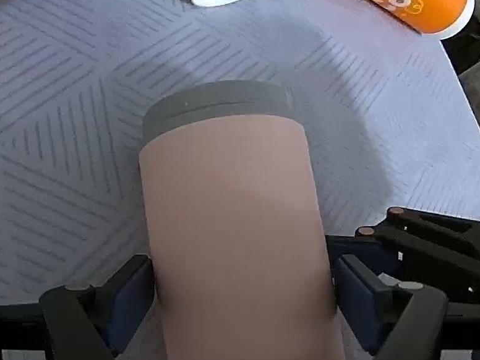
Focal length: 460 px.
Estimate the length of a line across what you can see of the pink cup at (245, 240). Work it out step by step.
Actual span ≈ 5.5 cm
Opposite edges: (150, 256), (323, 228)
Apparent span = √((323 − 150)² + (256 − 228)²) = 175 px
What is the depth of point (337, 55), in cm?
28.5
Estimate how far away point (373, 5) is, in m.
0.336
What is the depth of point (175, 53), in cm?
21.8
